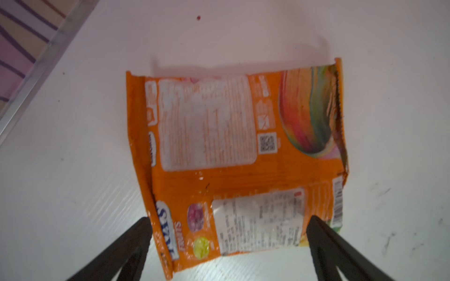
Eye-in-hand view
The horizontal and vertical correction to target the orange pouch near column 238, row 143 is 0.01 meters right and 0.04 meters up.
The fingertips would draw even with the orange pouch after a forward move of 0.02 meters.
